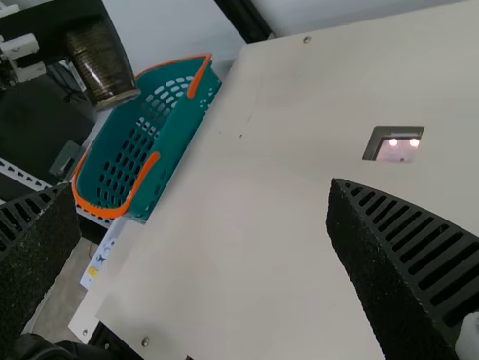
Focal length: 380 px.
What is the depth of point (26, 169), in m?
1.187
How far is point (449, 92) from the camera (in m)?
0.444
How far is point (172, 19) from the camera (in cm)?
90.2
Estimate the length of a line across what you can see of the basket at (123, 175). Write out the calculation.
Actual span ~ 39.0 cm
Edges: (99, 216), (186, 57)
Span in pixels = sqrt((186 - 99)**2 + (216 - 57)**2) = 181 px
